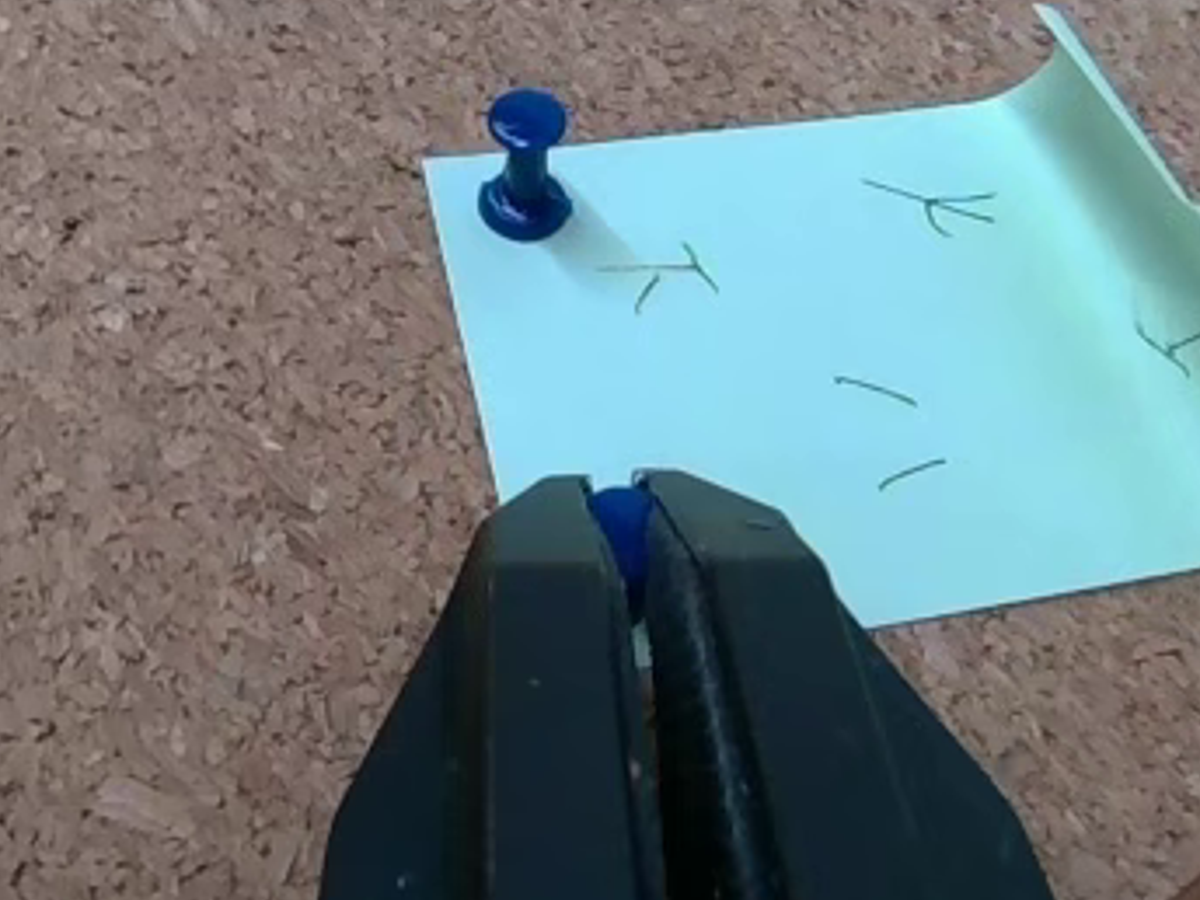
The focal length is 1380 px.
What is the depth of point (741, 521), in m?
0.09
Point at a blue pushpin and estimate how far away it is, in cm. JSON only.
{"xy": [521, 204], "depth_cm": 12.3}
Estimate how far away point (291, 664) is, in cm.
10.2
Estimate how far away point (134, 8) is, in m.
0.13
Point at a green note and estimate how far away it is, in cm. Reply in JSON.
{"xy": [957, 333], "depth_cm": 12.3}
